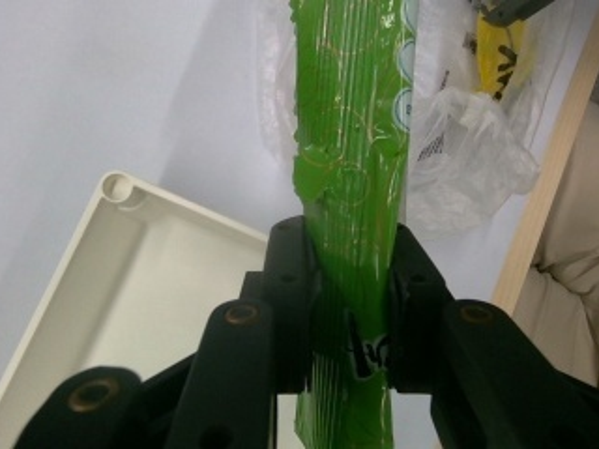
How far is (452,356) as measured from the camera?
2.66 inches

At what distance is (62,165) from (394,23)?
300mm

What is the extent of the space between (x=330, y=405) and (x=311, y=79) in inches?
2.83

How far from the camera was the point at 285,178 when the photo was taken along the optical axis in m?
0.330

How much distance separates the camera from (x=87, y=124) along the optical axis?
31.0 cm

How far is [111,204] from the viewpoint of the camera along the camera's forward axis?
0.805 feet

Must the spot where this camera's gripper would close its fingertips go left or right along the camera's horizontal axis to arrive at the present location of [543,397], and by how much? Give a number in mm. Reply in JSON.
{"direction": "right", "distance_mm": 22}

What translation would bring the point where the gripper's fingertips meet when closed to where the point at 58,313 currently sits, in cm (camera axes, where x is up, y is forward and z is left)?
(-4.7, 12.7, 15.3)

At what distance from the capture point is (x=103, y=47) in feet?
1.036

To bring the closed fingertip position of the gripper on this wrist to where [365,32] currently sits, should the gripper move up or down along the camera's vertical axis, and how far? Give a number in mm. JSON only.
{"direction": "up", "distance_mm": 46}

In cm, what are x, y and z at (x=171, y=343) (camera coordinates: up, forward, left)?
(-9.0, 30.5, 9.7)

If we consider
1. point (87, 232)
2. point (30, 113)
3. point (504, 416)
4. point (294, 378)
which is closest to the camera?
point (504, 416)

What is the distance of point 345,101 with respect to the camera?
85 mm

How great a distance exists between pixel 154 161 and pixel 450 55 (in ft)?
0.891

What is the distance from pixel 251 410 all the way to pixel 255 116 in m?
0.302

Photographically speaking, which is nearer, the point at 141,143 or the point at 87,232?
the point at 87,232

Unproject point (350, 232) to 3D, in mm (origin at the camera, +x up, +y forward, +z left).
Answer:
(-2, 87, -11)

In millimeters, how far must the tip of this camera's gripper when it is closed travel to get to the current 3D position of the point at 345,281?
25

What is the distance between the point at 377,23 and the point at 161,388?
3.11 inches

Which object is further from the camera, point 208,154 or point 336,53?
point 208,154

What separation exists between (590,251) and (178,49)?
1.650 feet

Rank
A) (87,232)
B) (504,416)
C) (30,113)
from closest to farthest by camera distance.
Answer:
(504,416) < (87,232) < (30,113)

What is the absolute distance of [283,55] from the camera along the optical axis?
33.8 centimetres

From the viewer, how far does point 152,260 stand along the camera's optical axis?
30.7 cm

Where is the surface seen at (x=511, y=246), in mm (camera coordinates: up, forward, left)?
(-19, 361, -189)

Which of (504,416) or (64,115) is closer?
(504,416)

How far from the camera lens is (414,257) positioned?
3.50 inches
